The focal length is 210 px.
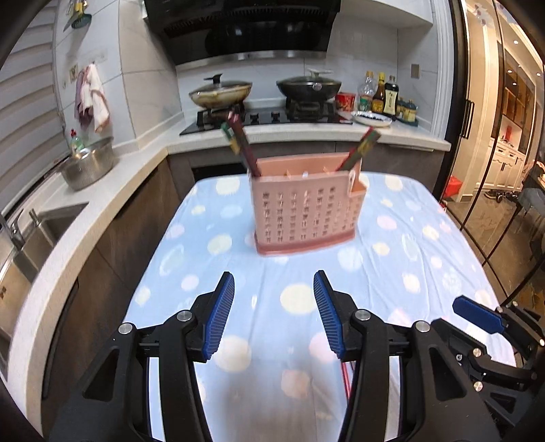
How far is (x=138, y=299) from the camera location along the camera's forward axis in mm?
276

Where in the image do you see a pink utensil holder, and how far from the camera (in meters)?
[303,214], 0.304 meters

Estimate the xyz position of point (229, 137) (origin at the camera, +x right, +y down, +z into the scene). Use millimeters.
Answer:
(-48, -92, 214)

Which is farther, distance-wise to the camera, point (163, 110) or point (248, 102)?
point (248, 102)

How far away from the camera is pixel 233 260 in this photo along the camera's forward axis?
0.342 m

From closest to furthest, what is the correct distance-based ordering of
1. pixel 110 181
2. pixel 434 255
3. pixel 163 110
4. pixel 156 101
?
pixel 434 255, pixel 110 181, pixel 156 101, pixel 163 110

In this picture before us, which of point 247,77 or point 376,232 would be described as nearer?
point 376,232

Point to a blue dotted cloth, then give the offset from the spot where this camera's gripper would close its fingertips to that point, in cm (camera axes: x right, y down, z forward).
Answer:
(402, 258), offset (23.4, 3.4, 19.2)

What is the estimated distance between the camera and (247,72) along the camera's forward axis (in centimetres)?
101.9

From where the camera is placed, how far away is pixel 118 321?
1.304 ft

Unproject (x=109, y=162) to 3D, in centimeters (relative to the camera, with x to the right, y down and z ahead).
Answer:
(-60.2, -21.6, 58.0)

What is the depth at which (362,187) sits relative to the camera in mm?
322

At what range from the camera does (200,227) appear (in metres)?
0.408

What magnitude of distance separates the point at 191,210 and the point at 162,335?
42.3cm

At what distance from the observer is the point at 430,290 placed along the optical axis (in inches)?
10.36

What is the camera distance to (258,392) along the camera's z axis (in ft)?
0.600

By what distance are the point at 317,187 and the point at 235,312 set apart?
20.5 centimetres

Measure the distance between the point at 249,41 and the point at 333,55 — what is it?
514mm

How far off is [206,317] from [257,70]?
1.324 metres
